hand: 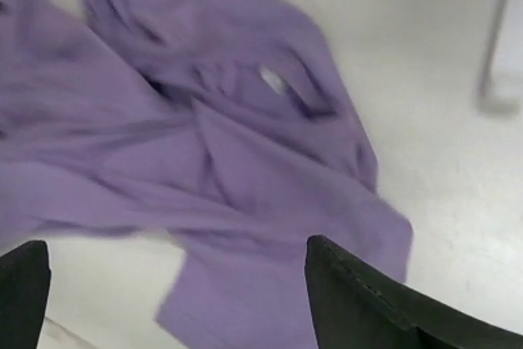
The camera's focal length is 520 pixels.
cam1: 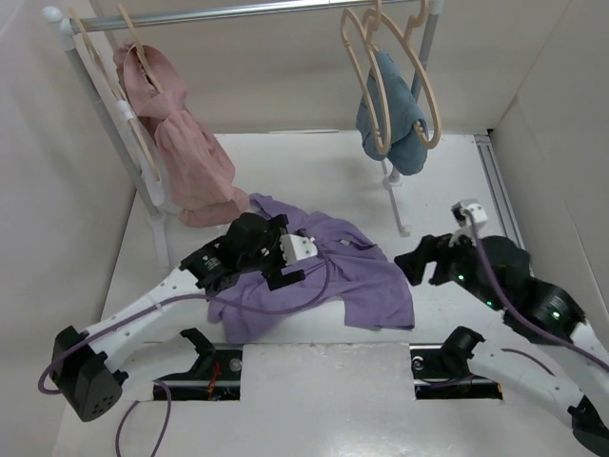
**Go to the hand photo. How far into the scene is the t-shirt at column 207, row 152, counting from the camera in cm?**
around 44.9 centimeters

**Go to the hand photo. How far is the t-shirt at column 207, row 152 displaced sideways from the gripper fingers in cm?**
right 1.7 centimeters

